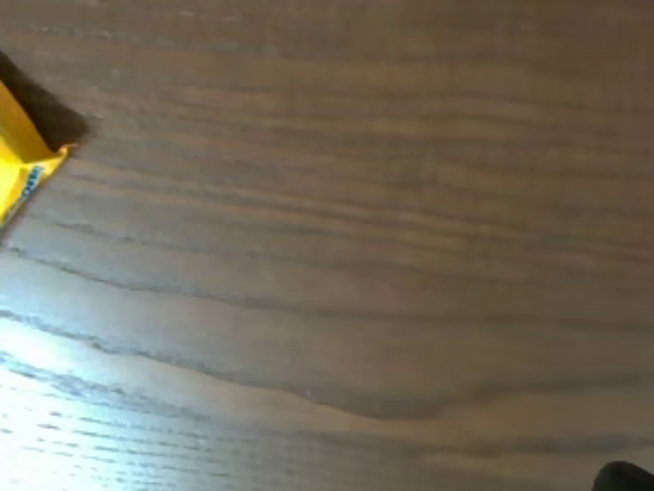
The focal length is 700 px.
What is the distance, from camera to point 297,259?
24.2 centimetres

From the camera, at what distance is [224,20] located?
223 mm

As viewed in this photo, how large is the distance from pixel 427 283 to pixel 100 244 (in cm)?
11.4

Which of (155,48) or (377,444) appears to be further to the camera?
(377,444)

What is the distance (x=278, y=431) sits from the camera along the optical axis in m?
0.256

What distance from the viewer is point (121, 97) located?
0.227 m

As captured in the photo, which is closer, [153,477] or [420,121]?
[420,121]

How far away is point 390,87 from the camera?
0.230 m

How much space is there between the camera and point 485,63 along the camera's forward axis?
230 millimetres

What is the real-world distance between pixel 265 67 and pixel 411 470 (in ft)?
0.503

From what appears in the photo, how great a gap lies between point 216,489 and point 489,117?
0.166 meters

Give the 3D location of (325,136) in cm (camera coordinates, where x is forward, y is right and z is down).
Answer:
(23.3, -0.1, -3.6)

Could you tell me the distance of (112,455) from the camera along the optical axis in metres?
0.257

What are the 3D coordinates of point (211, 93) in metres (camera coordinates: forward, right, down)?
(0.228, -0.038, -0.050)

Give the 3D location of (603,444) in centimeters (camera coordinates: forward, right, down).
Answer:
(26.1, 9.8, 7.1)

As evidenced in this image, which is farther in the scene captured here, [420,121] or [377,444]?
[377,444]

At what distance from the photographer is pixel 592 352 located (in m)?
0.253

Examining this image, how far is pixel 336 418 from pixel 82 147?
0.433ft

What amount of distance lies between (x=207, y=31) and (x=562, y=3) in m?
0.111

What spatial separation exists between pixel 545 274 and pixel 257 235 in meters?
0.098

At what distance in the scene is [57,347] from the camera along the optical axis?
0.807ft
